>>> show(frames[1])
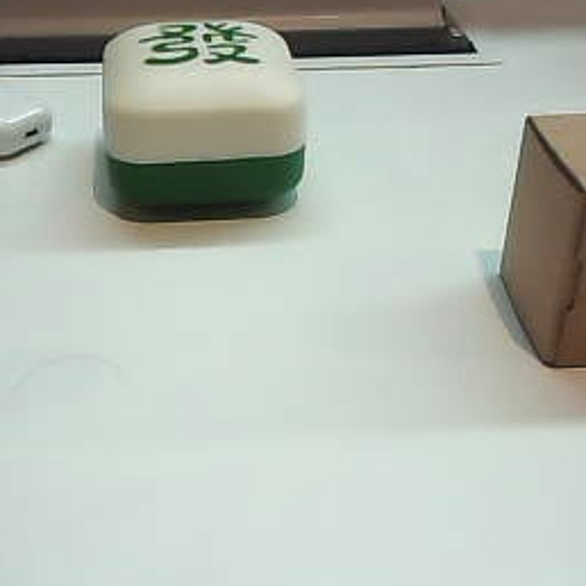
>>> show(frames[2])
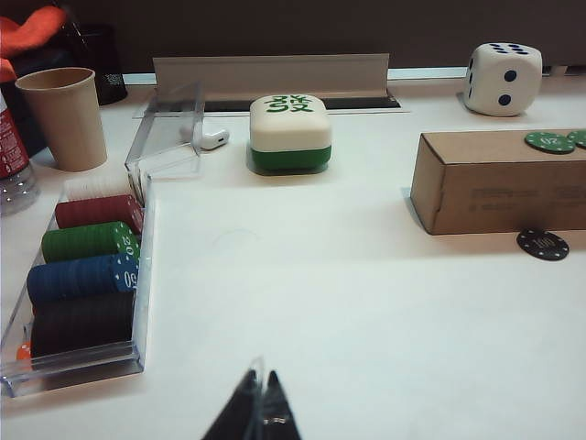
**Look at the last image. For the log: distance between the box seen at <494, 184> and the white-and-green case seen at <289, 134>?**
194 mm.

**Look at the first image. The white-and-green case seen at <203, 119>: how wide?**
83 mm.

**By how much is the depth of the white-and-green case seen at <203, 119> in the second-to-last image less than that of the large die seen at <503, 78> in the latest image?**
133 mm.

